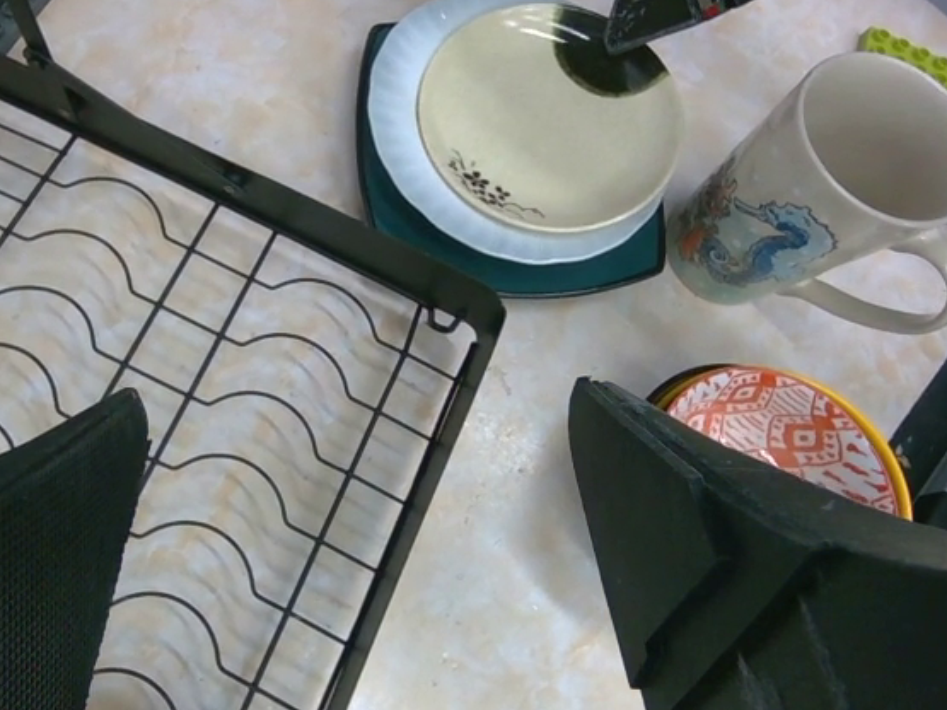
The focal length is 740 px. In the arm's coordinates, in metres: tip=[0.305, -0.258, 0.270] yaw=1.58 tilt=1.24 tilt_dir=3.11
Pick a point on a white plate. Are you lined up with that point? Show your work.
White plate: at (528, 246)
Going straight down, the gripper lands at: (314, 518)
Offset right in the image ≈ 0.109 m
Offset up in the image ≈ 0.139 m
Image right, in the arm's axes = (cos(yaw), sin(yaw)) = (cos(1.58), sin(1.58)) = (-0.009, 1.000)
Image up, in the arm's axes = (-sin(yaw), cos(yaw)) = (-1.000, -0.009)
Move = offset right × image right + offset up × image up = 0.109 × (-0.009, 1.000) + 0.139 × (-1.000, -0.009) = (-0.140, 0.108) m
Goal = tip + move = (0.305, -0.258) + (-0.140, 0.108) = (0.165, -0.150) m
Length of the move = √((-0.140)² + 0.108²) = 0.177 m
Lined up (within 0.02 m)? 0.177 ≥ 0.02, so no
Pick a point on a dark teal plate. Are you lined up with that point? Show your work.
Dark teal plate: at (633, 261)
Going straight down, the gripper lands at: (314, 518)
Offset right in the image ≈ 0.180 m
Offset up in the image ≈ 0.144 m
Image right, in the arm's axes = (cos(yaw), sin(yaw)) = (cos(1.58), sin(1.58)) = (-0.009, 1.000)
Image up, in the arm's axes = (-sin(yaw), cos(yaw)) = (-1.000, -0.009)
Move = offset right × image right + offset up × image up = 0.180 × (-0.009, 1.000) + 0.144 × (-1.000, -0.009) = (-0.146, 0.179) m
Goal = tip + move = (0.305, -0.258) + (-0.146, 0.179) = (0.159, -0.079) m
Length of the move = √((-0.146)² + 0.179²) = 0.231 m
Lined up (within 0.02 m)? 0.231 ≥ 0.02, so no
